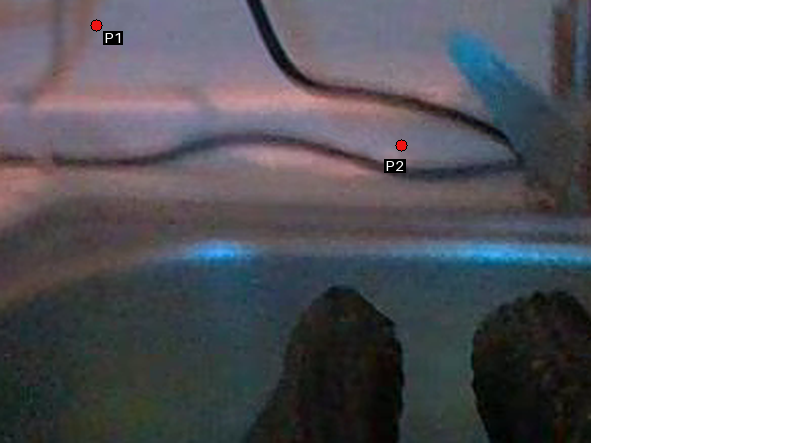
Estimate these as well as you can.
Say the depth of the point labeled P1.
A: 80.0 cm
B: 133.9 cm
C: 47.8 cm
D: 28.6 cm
C
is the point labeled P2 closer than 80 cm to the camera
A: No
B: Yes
B
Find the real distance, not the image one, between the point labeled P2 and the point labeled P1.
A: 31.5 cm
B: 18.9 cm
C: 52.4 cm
B
